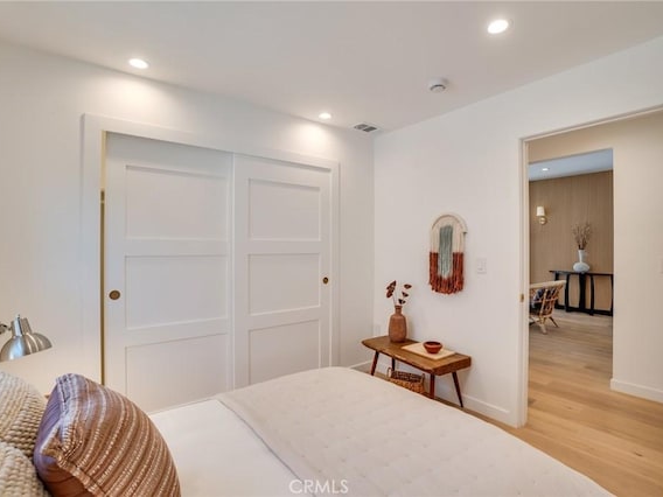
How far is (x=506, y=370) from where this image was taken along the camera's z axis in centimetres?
253

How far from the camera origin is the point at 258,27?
184 centimetres

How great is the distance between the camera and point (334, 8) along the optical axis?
167cm

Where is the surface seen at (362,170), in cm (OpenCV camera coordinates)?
(33, -80, 357)

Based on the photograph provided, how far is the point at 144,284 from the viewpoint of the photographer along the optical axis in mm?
2483

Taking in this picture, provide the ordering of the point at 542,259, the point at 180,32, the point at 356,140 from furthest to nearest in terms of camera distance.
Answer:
the point at 542,259
the point at 356,140
the point at 180,32

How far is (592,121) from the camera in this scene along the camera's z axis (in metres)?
2.11

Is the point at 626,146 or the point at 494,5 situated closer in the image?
the point at 494,5

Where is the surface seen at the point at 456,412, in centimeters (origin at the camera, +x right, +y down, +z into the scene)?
(56, 73, 151)

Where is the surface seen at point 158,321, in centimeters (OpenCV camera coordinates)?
(-123, 52, 253)

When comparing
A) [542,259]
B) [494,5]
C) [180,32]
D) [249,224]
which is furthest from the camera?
[542,259]

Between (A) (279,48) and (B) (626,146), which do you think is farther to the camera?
(B) (626,146)

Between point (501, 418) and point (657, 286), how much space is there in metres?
1.88

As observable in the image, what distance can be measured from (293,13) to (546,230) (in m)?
7.04

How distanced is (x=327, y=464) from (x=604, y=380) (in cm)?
343

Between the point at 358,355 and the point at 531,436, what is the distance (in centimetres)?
164

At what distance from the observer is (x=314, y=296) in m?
3.25

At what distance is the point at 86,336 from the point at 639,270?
4.42 metres

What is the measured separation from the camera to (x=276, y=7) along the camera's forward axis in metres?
1.68

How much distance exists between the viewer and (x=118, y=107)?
2.34m

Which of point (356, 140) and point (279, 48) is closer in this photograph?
point (279, 48)

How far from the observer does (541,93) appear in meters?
2.35

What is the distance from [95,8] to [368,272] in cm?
281
